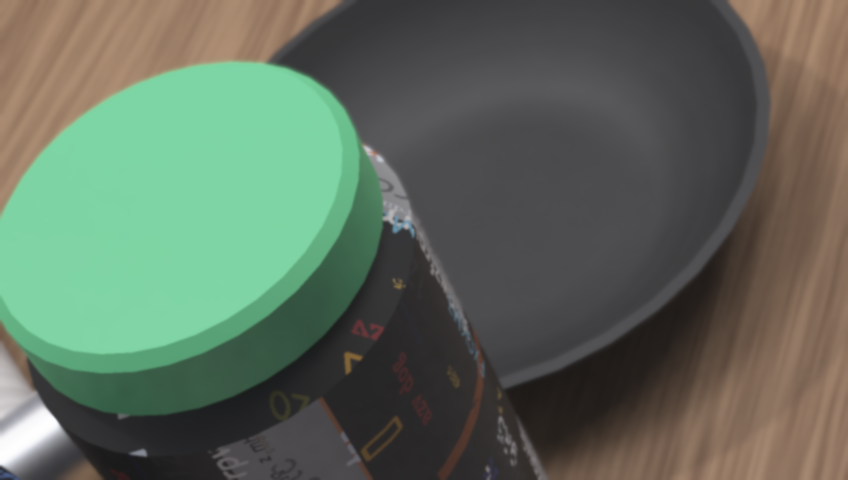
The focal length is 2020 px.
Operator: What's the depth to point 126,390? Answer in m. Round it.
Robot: 0.30 m.
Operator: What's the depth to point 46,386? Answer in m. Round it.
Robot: 0.32 m.
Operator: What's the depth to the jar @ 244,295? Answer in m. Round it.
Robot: 0.29 m.
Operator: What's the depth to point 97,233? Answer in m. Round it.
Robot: 0.31 m.
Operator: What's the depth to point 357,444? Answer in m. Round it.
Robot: 0.31 m.
